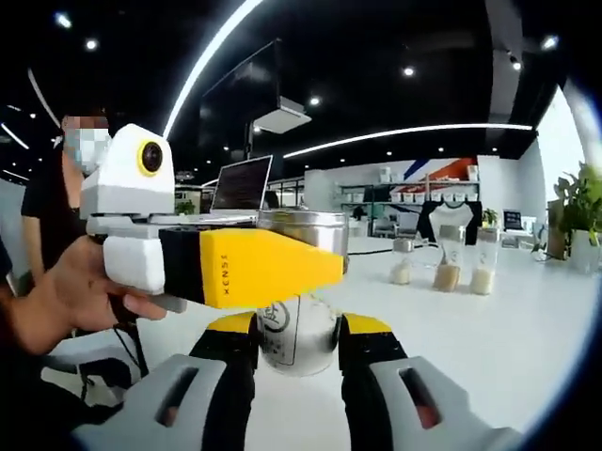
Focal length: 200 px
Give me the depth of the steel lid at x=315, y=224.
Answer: Close to 7 cm.
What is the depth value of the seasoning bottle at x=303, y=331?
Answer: Estimated at 8 cm.
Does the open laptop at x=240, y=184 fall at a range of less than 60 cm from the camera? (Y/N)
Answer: N
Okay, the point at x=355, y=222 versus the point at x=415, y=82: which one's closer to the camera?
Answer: the point at x=415, y=82
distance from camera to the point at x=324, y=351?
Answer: The depth is 9 cm.
